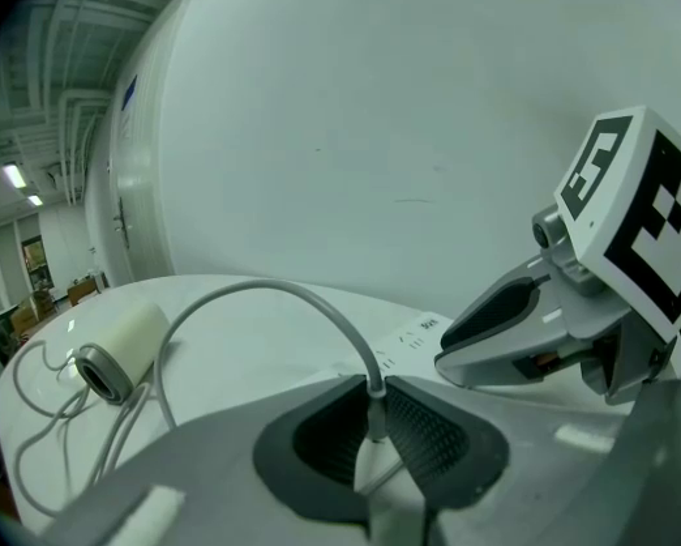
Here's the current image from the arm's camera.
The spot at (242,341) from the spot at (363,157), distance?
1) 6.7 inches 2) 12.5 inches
2) 12.5 inches
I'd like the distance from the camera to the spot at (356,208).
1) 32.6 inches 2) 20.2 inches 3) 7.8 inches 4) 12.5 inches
4) 12.5 inches
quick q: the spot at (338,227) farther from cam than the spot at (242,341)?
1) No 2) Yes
2) Yes
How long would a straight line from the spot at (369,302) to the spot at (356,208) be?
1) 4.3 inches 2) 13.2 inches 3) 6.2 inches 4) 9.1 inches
3) 6.2 inches
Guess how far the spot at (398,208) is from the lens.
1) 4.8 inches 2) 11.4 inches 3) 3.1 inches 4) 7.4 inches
2) 11.4 inches
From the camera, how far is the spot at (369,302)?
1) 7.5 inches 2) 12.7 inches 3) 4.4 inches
2) 12.7 inches
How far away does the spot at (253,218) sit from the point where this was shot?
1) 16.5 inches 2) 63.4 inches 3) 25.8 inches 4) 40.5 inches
1) 16.5 inches
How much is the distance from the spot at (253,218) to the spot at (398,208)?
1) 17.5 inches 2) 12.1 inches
2) 12.1 inches
